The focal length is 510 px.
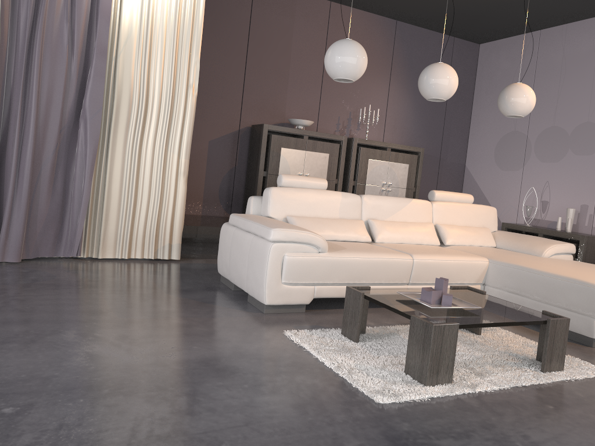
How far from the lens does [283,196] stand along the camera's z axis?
3817 mm

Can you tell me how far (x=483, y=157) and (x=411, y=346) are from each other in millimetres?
5395

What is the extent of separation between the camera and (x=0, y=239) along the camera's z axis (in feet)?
12.1

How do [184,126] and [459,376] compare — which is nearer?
[459,376]

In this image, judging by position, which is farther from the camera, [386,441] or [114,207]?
[114,207]

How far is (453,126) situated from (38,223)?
5.50m

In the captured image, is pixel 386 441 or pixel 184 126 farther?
pixel 184 126

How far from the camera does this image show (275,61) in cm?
598

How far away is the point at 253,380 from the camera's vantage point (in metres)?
2.11

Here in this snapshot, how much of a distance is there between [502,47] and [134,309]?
6.12 metres

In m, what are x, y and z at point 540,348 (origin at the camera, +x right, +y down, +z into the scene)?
(1.29, 0.80, 2.72)

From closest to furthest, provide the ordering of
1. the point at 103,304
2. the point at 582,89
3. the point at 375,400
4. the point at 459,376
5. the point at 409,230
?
the point at 375,400 → the point at 459,376 → the point at 103,304 → the point at 409,230 → the point at 582,89

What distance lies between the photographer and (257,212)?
3.87 meters

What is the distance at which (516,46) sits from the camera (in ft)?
22.2

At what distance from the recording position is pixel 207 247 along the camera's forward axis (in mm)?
4761

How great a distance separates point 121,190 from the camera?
13.9ft

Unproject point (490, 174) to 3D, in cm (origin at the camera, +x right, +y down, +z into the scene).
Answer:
(263, -31, 701)

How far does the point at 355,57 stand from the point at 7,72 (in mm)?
2504

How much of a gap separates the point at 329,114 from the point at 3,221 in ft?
12.7

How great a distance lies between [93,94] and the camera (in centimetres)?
393

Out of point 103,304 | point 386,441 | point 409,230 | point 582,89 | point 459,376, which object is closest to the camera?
point 386,441

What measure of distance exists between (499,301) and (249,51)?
160 inches

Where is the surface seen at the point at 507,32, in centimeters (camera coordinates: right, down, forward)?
(273, -215, 669)
